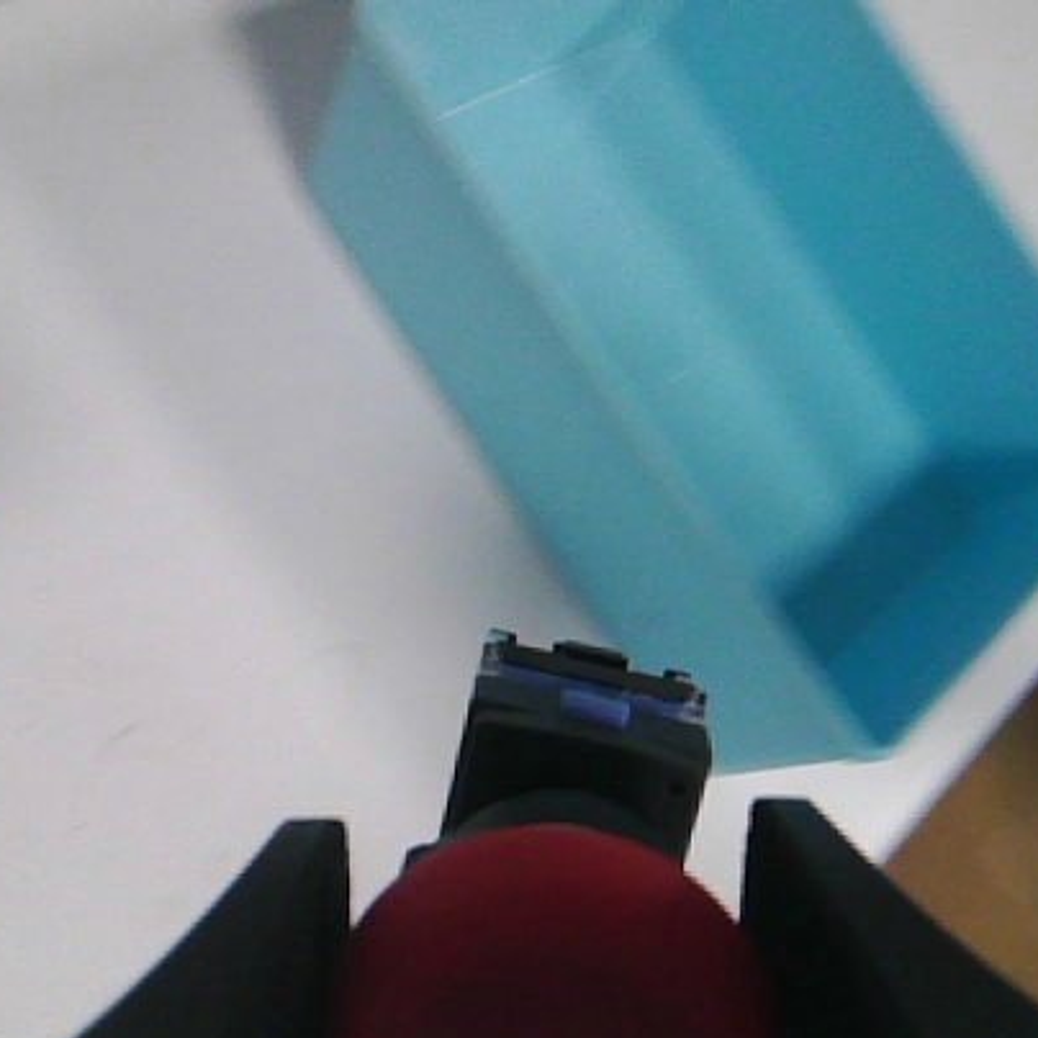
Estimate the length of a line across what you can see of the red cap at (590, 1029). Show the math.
True size ≈ 3.5 cm
Edge pixels: (335, 1029), (766, 1029)
Size in the image = 766 − 335 = 431 px
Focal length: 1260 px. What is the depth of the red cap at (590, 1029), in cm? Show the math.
Distance from the camera = focal length × true size / size in the image = 1260 × 3.5 / 431 = 10.2 cm
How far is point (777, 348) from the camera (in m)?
0.61
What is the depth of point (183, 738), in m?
0.43
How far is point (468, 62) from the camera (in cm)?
51.9
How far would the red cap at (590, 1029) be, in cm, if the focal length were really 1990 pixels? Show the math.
Distance from the camera = focal length × true size / size in the image = 1990 × 3.5 / 431 = 16.2 cm
